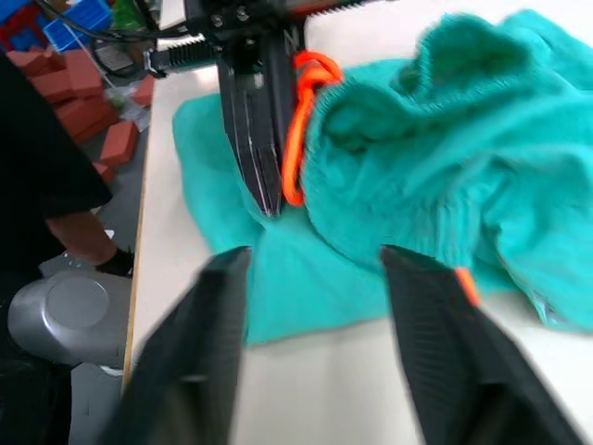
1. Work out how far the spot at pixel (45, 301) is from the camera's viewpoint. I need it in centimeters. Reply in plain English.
From the viewpoint of this photo, the spot at pixel (45, 301) is 30.2cm away.
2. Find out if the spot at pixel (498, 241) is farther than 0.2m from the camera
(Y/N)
N.
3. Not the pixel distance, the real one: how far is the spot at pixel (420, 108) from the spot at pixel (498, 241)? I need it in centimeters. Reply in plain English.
Measured in 3D, the distance from the spot at pixel (420, 108) to the spot at pixel (498, 241) is 6.3cm.
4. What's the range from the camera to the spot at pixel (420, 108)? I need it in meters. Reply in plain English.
The z-distance from the camera to the spot at pixel (420, 108) is 0.152m.
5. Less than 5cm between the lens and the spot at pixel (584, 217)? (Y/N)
N.
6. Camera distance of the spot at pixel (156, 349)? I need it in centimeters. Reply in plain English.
The distance from the camera to the spot at pixel (156, 349) is 6.5cm.
